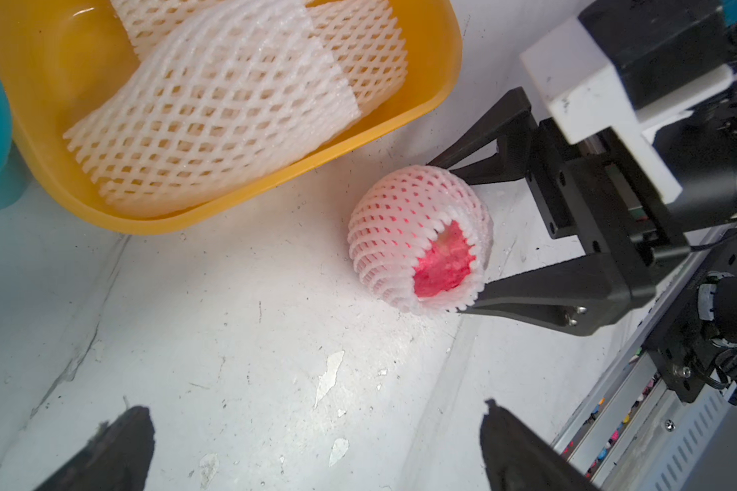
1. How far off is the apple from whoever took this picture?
18.8 cm
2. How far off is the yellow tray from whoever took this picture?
23.2 cm
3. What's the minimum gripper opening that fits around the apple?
2.5 cm
